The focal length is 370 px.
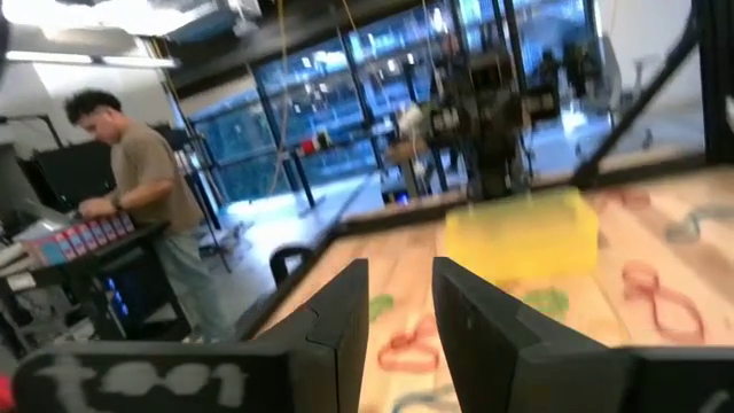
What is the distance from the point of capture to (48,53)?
141.70 inches

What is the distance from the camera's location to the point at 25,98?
3644mm

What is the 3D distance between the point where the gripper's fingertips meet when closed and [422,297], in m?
0.413

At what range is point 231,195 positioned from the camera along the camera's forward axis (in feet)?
15.335

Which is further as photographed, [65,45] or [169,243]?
[65,45]

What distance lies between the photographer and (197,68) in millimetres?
4270

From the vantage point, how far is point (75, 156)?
3287 mm

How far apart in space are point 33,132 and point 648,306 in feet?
16.476

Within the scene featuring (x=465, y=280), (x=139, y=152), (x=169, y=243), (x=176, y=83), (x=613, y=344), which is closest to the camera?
(x=465, y=280)

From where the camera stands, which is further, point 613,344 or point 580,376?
point 613,344

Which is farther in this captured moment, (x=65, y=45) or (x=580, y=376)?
(x=65, y=45)

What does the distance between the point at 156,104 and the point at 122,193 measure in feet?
9.199

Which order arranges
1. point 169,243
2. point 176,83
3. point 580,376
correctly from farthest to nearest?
point 176,83, point 169,243, point 580,376

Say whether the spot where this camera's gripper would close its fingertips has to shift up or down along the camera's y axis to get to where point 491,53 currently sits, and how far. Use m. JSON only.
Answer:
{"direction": "up", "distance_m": 0.254}

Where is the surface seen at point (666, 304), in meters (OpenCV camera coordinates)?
(0.291, 0.092, 0.359)

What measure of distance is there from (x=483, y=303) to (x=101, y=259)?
2.091 m

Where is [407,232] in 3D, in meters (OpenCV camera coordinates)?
(0.078, 0.045, 0.766)

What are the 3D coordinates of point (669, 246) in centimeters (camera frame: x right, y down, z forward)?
(36.6, 4.4, 45.0)

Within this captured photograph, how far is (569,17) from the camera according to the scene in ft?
11.017

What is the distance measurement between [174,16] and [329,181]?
2.342 m

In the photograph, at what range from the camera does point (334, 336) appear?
6.3cm

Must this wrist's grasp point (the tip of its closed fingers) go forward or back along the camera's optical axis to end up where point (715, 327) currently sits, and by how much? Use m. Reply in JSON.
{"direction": "forward", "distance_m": 0.209}

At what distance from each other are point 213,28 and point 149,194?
295.8 cm

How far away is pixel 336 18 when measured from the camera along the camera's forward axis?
3.900m

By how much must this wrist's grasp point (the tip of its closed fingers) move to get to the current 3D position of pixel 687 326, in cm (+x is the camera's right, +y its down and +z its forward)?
(27.2, 8.4, 21.7)

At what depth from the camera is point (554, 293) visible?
42.9cm

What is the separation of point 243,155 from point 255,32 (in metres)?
1.393
